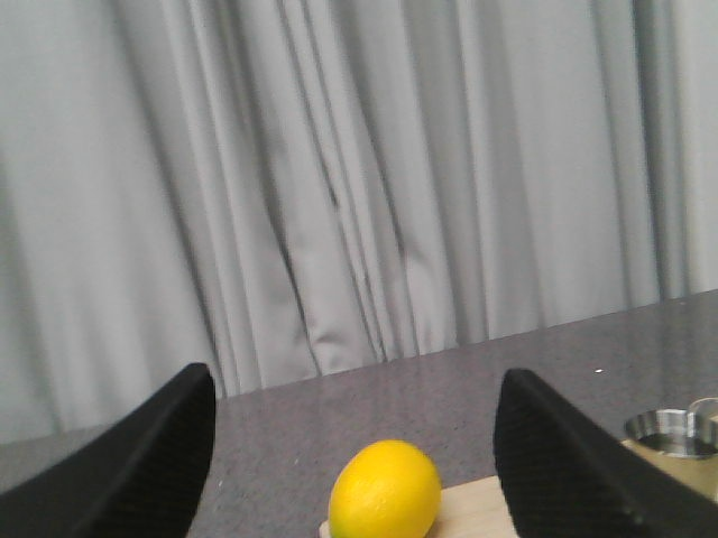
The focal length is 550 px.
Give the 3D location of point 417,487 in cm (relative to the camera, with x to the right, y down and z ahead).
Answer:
(3.7, 15.5, 35.7)

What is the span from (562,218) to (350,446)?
483 millimetres

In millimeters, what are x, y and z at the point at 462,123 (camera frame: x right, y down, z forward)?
(142, -170, 766)

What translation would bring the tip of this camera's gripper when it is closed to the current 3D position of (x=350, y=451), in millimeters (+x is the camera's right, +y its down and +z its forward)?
(-9, 170, 435)

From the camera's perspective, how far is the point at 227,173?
0.659m

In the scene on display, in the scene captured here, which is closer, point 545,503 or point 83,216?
point 545,503

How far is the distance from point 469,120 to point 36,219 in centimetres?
55.8

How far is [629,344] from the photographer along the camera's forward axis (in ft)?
2.387

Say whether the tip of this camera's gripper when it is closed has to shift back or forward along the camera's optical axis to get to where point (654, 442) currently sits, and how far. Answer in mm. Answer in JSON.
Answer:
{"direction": "forward", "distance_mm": 172}

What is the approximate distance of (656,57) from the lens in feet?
2.781

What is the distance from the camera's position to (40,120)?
2.107 feet

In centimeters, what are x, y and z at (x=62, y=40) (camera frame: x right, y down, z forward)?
(-32.2, -22.3, 60.5)

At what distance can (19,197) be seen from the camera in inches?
25.62

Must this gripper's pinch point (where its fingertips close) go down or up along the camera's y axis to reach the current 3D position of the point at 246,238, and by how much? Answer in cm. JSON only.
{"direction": "up", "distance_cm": 4.3}

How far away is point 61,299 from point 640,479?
71.3cm

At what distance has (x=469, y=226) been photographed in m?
0.795

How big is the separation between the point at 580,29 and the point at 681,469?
669 millimetres

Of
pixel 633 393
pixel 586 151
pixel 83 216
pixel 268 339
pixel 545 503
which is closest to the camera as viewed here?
pixel 545 503

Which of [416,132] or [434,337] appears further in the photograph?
[434,337]

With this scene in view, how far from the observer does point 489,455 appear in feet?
1.686

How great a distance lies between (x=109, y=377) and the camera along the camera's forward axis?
2.254 ft

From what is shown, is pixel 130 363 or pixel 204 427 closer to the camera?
pixel 204 427

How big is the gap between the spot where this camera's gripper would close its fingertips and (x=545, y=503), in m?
0.041

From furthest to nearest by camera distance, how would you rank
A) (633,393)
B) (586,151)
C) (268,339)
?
1. (586,151)
2. (268,339)
3. (633,393)

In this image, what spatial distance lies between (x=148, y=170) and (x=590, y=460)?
0.645 metres

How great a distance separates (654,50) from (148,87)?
0.729 meters

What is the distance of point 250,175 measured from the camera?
2.243 feet
